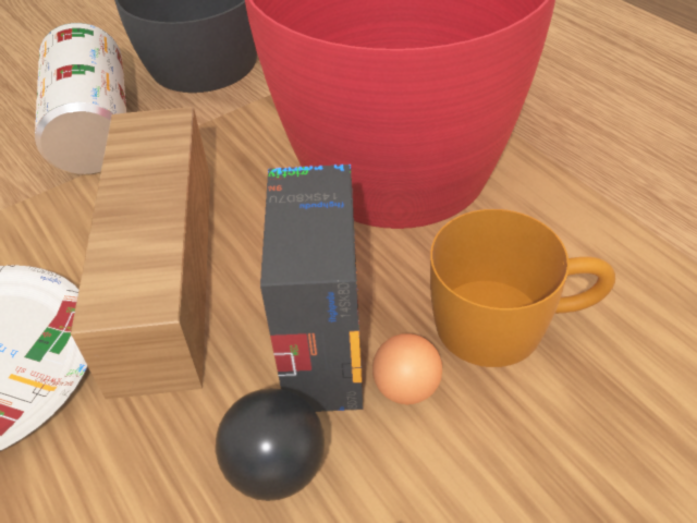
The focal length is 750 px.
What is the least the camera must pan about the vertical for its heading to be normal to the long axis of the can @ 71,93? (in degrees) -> 76
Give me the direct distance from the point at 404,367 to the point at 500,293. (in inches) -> 4.2
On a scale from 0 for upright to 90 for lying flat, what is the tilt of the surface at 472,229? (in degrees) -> 2
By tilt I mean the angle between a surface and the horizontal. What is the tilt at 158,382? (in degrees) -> 90
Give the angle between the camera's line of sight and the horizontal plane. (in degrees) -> 48
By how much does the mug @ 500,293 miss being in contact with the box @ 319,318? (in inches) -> 1.7
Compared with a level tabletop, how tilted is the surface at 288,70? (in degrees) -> 85
